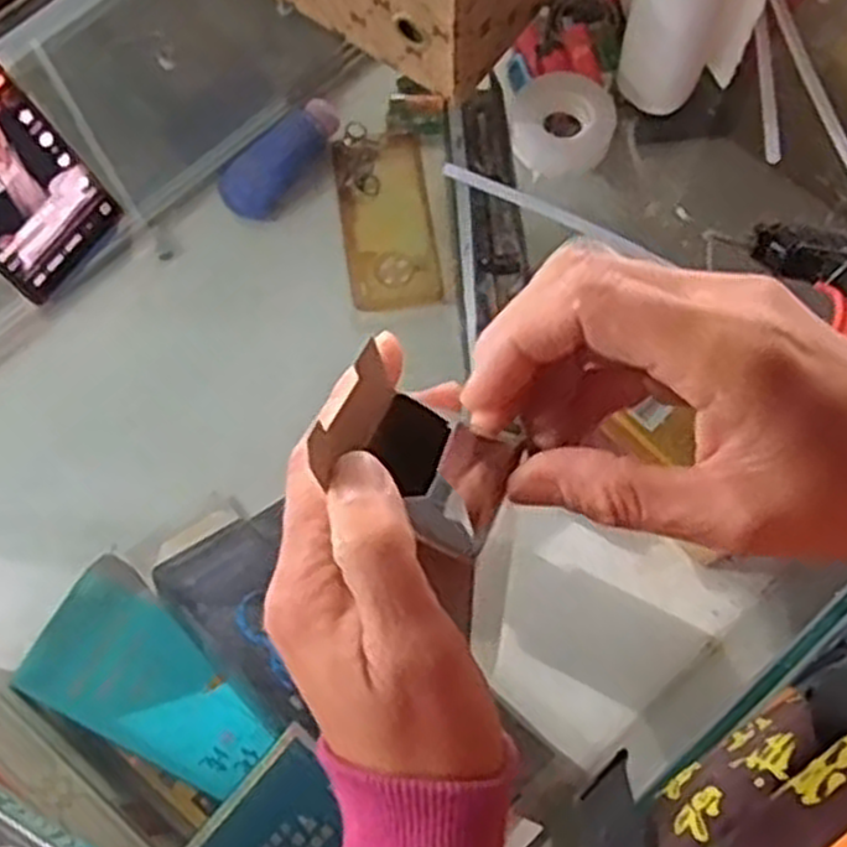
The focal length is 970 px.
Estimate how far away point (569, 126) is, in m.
0.546
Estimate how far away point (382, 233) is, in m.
0.807
